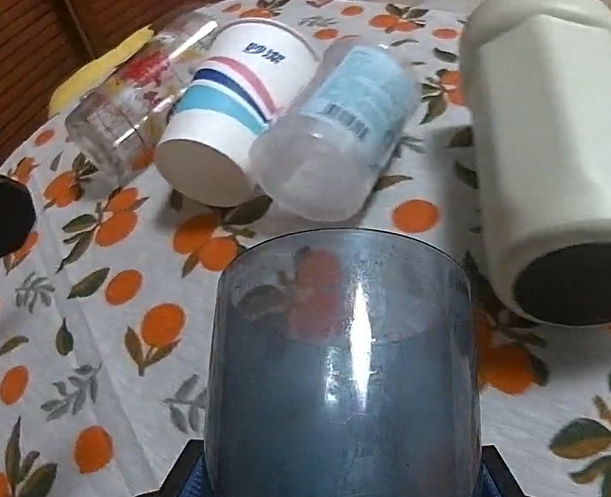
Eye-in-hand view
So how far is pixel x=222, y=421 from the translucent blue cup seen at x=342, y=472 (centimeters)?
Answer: approx. 3.0 cm
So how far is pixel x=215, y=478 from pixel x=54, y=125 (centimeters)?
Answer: approx. 37.7 cm
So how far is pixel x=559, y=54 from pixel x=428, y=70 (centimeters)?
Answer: approx. 15.5 cm
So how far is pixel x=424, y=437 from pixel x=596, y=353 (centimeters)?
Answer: approx. 11.3 cm
